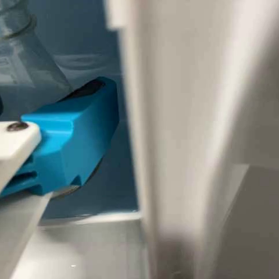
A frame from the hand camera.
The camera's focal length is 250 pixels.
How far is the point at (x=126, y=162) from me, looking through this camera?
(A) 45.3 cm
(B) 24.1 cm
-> (B) 24.1 cm
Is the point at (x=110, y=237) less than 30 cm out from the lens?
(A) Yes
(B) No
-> (A) Yes
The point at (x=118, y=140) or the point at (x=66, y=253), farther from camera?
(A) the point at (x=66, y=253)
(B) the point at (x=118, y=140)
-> (B) the point at (x=118, y=140)
